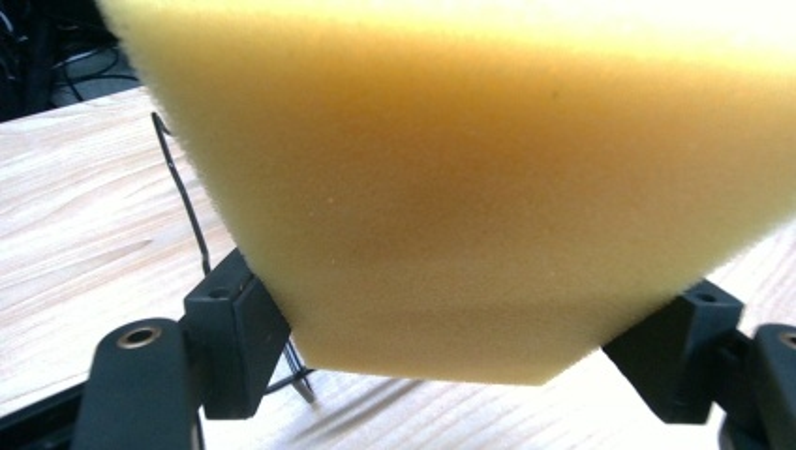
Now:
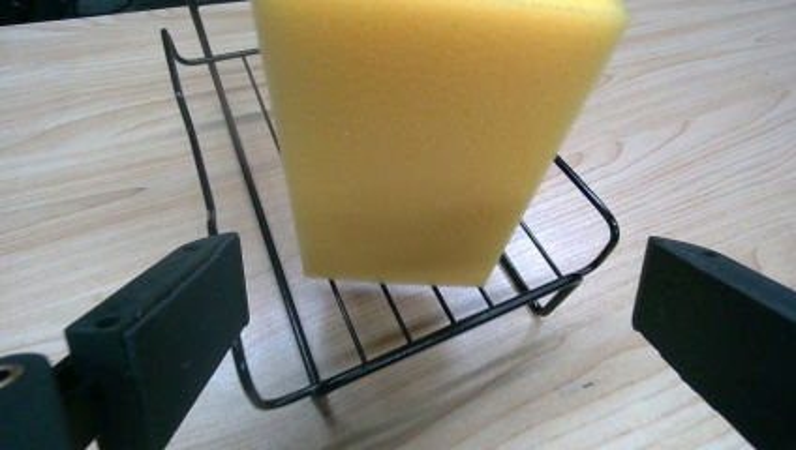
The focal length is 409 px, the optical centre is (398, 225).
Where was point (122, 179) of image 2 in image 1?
[133, 234]
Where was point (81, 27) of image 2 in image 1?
[84, 110]
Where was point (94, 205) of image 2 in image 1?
[113, 259]
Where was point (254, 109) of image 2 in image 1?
hidden
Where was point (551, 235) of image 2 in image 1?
hidden
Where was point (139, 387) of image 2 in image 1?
on the gripper
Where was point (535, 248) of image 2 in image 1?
hidden
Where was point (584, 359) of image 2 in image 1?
hidden
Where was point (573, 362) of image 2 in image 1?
hidden
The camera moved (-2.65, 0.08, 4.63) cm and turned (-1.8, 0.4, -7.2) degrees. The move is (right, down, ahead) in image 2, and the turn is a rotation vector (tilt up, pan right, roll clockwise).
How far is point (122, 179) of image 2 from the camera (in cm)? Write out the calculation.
In image 1: (133, 234)
Lens distortion: small
Without the rotation = (133, 234) rotated by (1.8, -0.4, 7.2) degrees = (130, 188)
Shift in y = 188 − 179 = 9 px, too small to triangulate
Depth by eye ≈ 21.5 cm
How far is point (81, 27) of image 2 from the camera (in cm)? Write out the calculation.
In image 1: (84, 110)
Lens distortion: small
Without the rotation = (84, 110) rotated by (1.8, -0.4, 7.2) degrees = (94, 56)
Shift in y = 56 − 27 = 29 px
Pixels from centre = 56 − 225 = -169 px
Depth = (focal length × move down − pixels from centre × move ahead) ÷ shift = (409 × 0.08 − (-169) × 4.63) ÷ 29 = (32.72 − (-782.47)) ÷ 29 = 815.19 ÷ 29 = 28.1 cm
